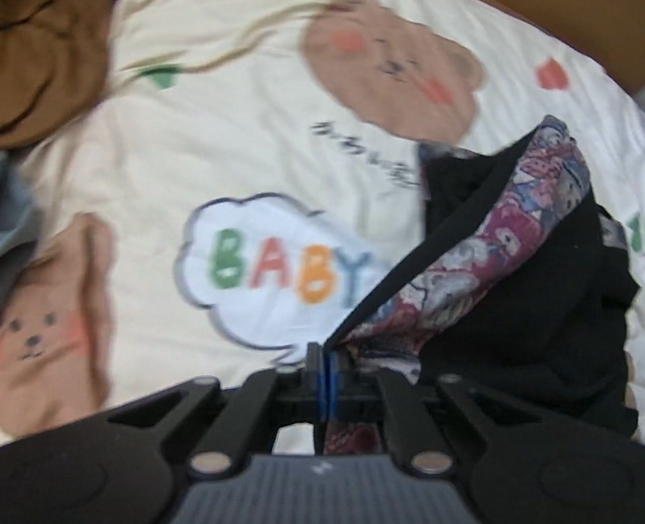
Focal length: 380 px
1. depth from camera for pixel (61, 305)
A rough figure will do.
25cm
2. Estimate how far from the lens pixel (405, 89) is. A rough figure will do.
35cm
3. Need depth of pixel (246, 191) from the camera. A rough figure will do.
30cm
